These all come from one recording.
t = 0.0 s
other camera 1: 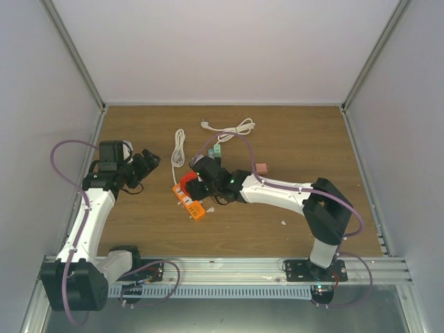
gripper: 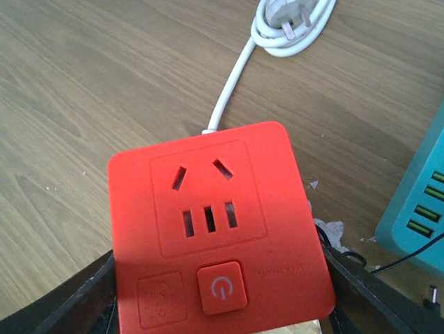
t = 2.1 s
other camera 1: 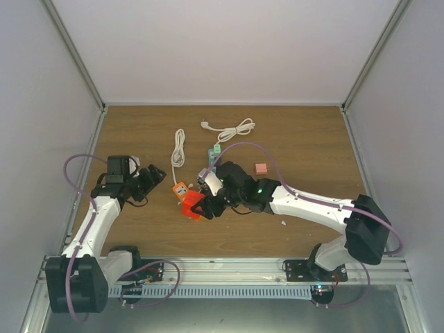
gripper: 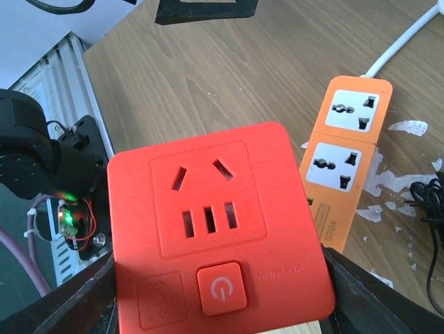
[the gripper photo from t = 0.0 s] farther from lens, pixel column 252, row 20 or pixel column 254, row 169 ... pixel column 252, row 20
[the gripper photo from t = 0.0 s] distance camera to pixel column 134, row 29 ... 10.9 in
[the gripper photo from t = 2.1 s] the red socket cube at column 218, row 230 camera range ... 3.1 in
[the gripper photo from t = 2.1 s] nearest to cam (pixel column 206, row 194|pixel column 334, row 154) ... pixel column 206, row 194
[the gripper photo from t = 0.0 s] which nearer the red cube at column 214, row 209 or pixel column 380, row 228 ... the red cube at column 214, row 209
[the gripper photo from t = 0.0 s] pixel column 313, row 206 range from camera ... 7.6 in
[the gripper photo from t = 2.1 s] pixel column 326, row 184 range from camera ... 8.2 in
